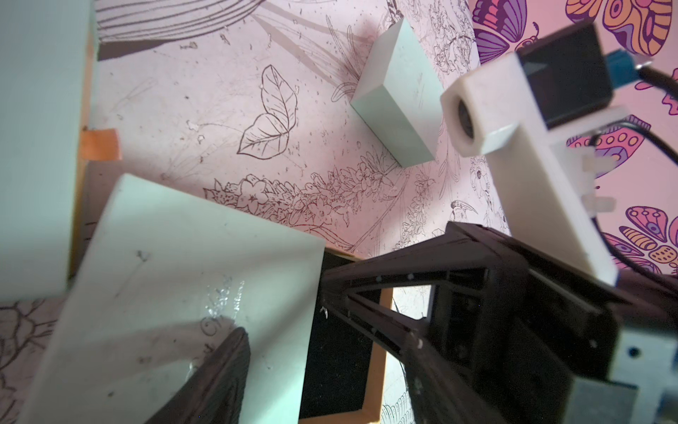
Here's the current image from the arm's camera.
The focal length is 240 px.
<question>What is the projected distance from the fingertips to the pale green box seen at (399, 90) along the approach direction? (in cm)</question>
<answer>15.8cm.</answer>
<question>What would it take, sideways and vertically, for the arm to point at the pale green box? (in cm)</question>
<answer>Right by 6.1cm / up by 8.1cm.</answer>
